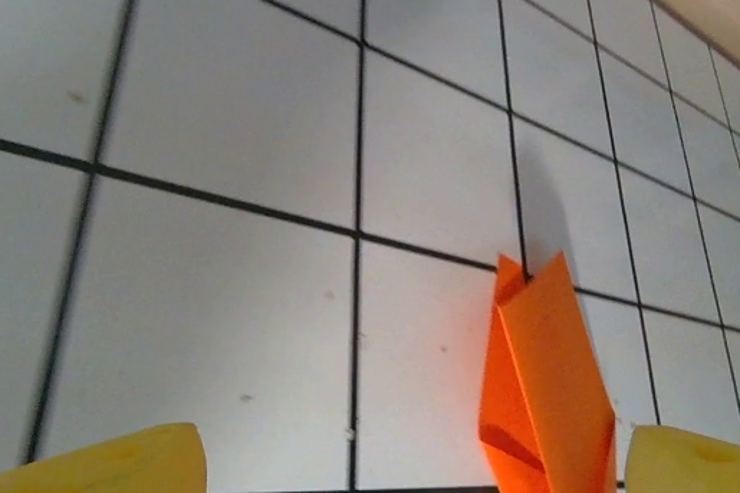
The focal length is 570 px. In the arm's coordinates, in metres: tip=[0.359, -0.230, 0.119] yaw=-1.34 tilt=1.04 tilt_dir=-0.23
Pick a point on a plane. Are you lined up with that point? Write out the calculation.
Plane: pixel (553, 431)
Where the gripper would land if lowered straight down: (196, 473)
Error right in the picture ≈ 0.134 m
Error up in the picture ≈ 0.019 m
Picture right, in the arm's axes = (cos(yaw), sin(yaw)) = (cos(-1.34), sin(-1.34)) = (0.229, -0.973)
Picture up, in the arm's axes = (-sin(yaw), cos(yaw)) = (0.973, 0.229)
Move = error right * picture right + error up * picture up = 0.134 * (0.229, -0.973) + 0.019 * (0.973, 0.229) = (0.049, -0.126) m
Goal = tip + move = (0.359, -0.230) + (0.049, -0.126) = (0.408, -0.356) m
Distance to move = sqrt(0.049^2 + (-0.126)^2) = 0.135 m
Lined up (within 0.02 m)? 0.135 >= 0.02, so no
